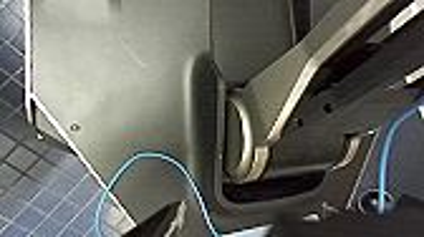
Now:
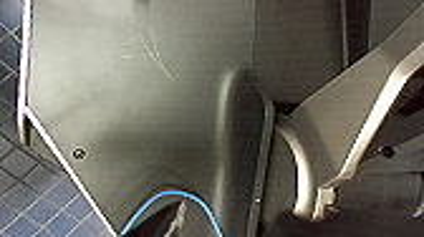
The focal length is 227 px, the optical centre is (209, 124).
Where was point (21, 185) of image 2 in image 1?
[26, 178]
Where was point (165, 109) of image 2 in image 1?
[141, 90]
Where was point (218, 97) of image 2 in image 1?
[184, 78]
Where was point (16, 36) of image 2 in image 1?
[13, 46]
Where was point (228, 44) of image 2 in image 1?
[188, 35]
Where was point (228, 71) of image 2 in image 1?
[190, 57]
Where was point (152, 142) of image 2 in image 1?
[133, 117]
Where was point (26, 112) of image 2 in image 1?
[32, 96]
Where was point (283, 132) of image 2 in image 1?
[235, 101]
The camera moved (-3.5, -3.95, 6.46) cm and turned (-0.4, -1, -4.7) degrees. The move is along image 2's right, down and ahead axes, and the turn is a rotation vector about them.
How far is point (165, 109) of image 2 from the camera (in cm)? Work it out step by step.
In image 1: (141, 90)
Lens distortion: small
Without the rotation = (141, 90) rotated by (0.4, 1, 4.7) degrees = (148, 83)
Disparity in y = 83 - 109 = -26 px
Pixels from centre = 83 - 124 = -41 px
Depth = (focal length · move down - pixels from centre · move ahead) / disparity = (227 · (-3.95) - (-41) · 6.46) / (-26) = (-896.65 - (-264.86)) / (-26) = -631.79 / (-26) = 24.3 cm
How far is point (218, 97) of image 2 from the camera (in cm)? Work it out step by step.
In image 1: (184, 78)
Lens distortion: small
Without the rotation = (184, 78) rotated by (0.4, 1, 4.7) degrees = (192, 75)
Disparity in x = 192 - 218 = -26 px
Pixels from centre = 192 - 209 = -17 px
Depth = (focal length · move right - pixels from centre · move ahead) / disparity = (227 · (-3.5) - (-17) · 6.46) / (-26) = (-794.5 - (-109.82)) / (-26) = -684.68 / (-26) = 26.3 cm
